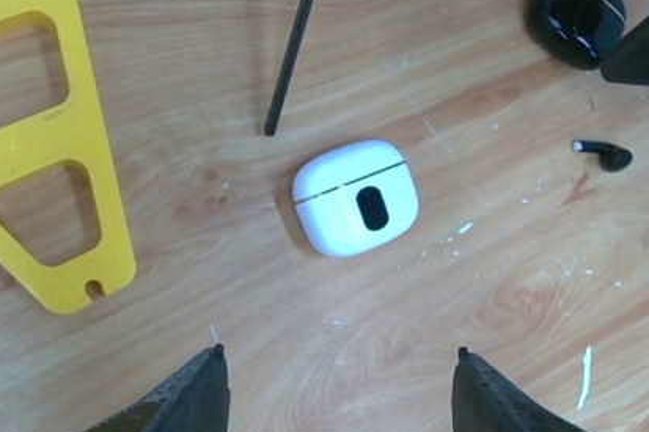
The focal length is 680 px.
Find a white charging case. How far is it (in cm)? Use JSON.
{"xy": [355, 195], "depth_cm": 28.5}
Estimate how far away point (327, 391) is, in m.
0.305
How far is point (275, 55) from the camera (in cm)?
29.7
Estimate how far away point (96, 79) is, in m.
0.269
